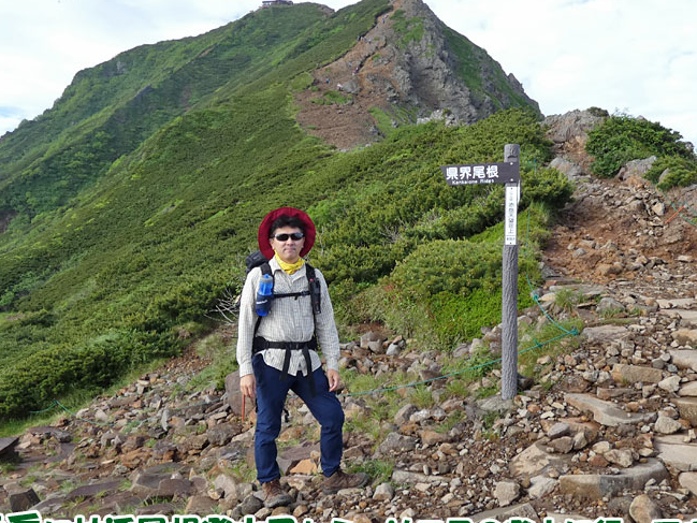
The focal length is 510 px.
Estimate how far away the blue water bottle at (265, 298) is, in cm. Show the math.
Edges: (268, 275), (261, 317)
Actual size: about 36.2 cm
Size in the image = sqrt((268 - 261)^2 + (317 - 275)^2) = 43 px
Depth = focal length * actual size / size in the image = 510 * 36.2 / 43 = 429.3 cm
